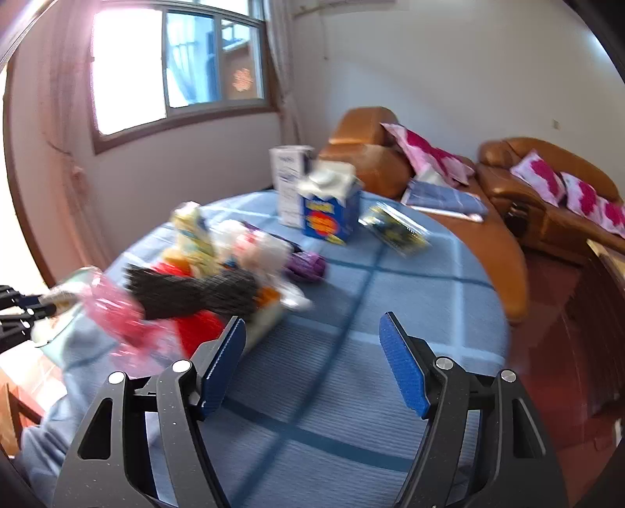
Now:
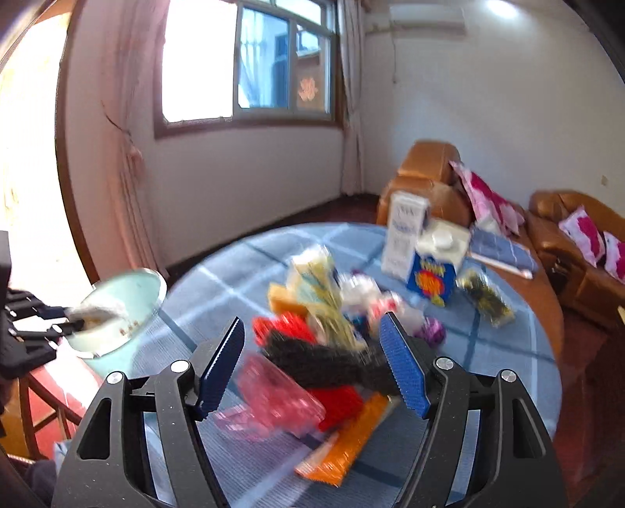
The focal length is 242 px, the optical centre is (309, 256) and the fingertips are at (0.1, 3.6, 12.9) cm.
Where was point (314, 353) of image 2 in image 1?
[159, 279]
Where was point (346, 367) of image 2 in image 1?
[190, 289]
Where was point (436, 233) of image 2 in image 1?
[317, 172]
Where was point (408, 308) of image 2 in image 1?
[273, 240]
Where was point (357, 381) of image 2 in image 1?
[201, 301]
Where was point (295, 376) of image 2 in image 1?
[146, 304]
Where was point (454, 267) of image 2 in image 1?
[337, 200]
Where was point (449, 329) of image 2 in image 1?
[343, 263]
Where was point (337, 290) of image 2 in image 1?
[206, 236]
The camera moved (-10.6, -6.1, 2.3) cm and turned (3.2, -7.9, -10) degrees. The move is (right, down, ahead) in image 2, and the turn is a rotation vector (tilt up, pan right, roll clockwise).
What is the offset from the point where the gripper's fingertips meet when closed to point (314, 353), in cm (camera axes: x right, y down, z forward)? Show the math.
Match in image 1: (159, 279)
Lens distortion: too large to triangulate
Estimated depth: about 16.4 cm
Right of the camera: about 0.4 cm
Down from the camera: about 6.9 cm
From the fingertips = (right, down, depth) - fingertips = (0.4, 6.9, 16.4) - (0.1, 3.6, 12.9) = (0.3, 3.3, 3.5) cm
Is that point where the fingertips would close? no
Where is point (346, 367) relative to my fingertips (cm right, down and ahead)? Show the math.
Match in image 1: (190, 289)
Lens distortion: too large to triangulate
Estimated depth: about 16.7 cm
Right of the camera: about 2.8 cm
Down from the camera: about 8.4 cm
From the fingertips = (right, down, depth) - fingertips = (2.8, 8.4, 16.7) - (0.1, 3.6, 12.9) = (2.7, 4.8, 3.8) cm
Is that point where the fingertips would close? no
